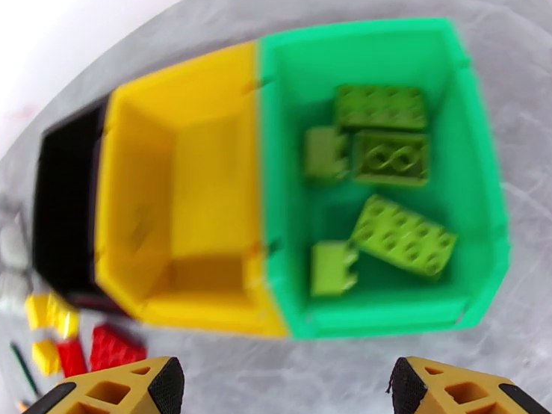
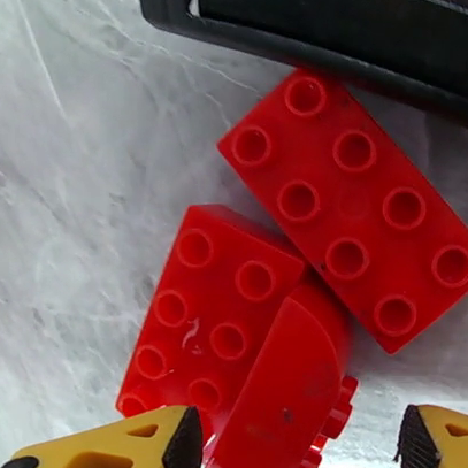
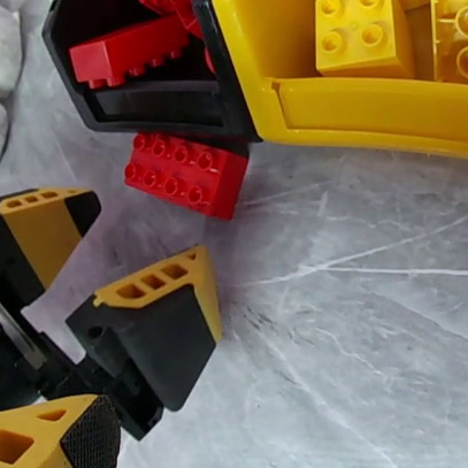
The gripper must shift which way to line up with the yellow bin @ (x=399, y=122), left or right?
right
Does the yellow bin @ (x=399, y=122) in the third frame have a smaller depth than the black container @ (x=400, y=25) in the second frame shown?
no
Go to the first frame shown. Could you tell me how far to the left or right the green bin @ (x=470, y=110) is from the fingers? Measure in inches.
right by 4 inches
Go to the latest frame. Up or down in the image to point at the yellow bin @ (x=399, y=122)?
up
